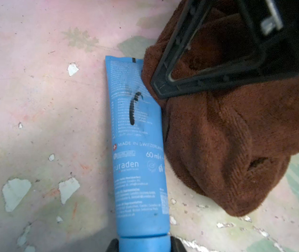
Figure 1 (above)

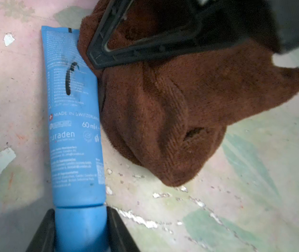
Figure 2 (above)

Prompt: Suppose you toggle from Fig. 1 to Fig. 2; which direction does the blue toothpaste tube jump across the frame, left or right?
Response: left

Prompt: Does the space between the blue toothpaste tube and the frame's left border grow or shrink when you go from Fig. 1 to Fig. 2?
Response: shrink

